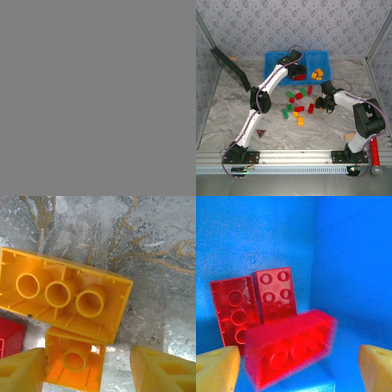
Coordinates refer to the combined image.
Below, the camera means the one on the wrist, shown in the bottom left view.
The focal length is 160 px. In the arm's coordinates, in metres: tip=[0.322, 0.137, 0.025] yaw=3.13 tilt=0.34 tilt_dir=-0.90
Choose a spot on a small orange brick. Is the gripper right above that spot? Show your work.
Small orange brick: at (74, 363)
Spot straight below the gripper: (88, 354)
Gap right in the image ≈ -0.007 m
Gap up in the image ≈ -0.003 m
Image right, in the arm's axes = (cos(yaw), sin(yaw)) = (cos(3.13), sin(3.13)) = (-1.000, 0.012)
Image up, in the arm's axes = (-sin(yaw), cos(yaw)) = (-0.012, -1.000)
Move = gap right × image right + gap up × image up = -0.007 × (-1.000, 0.012) + (-0.003) × (-0.012, -1.000) = (0.007, 0.003) m
Target = tip + move = (0.322, 0.137) + (0.007, 0.003) = (0.329, 0.140) m
Length of the move = √(0.007² + 0.003²) = 0.008 m
Lined up (within 0.02 m)? 0.008 < 0.02, so yes
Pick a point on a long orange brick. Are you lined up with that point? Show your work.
Long orange brick: at (63, 298)
Spot straight below the gripper: (88, 354)
Gap right in the image ≈ -0.012 m
Gap up in the image ≈ 0.034 m
Image right, in the arm's axes = (cos(yaw), sin(yaw)) = (cos(3.13), sin(3.13)) = (-1.000, 0.012)
Image up, in the arm's axes = (-sin(yaw), cos(yaw)) = (-0.012, -1.000)
Move = gap right × image right + gap up × image up = -0.012 × (-1.000, 0.012) + 0.034 × (-0.012, -1.000) = (0.012, -0.034) m
Target = tip + move = (0.322, 0.137) + (0.012, -0.034) = (0.334, 0.103) m
Length of the move = √(0.012² + (-0.034)²) = 0.036 m
Lined up (within 0.02 m)? 0.036 ≥ 0.02, so no
